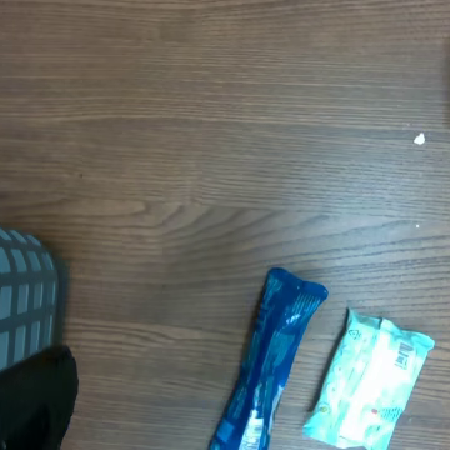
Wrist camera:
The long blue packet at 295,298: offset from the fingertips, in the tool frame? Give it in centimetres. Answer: 1.0 centimetres to the right, 15.3 centimetres down, 23.8 centimetres forward
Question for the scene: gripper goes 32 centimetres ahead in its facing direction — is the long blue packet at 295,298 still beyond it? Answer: no
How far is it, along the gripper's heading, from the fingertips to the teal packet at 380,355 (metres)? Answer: 0.212 metres
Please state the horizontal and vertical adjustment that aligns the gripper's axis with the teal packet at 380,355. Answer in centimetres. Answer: 8.8 centimetres to the right, 19.9 centimetres down
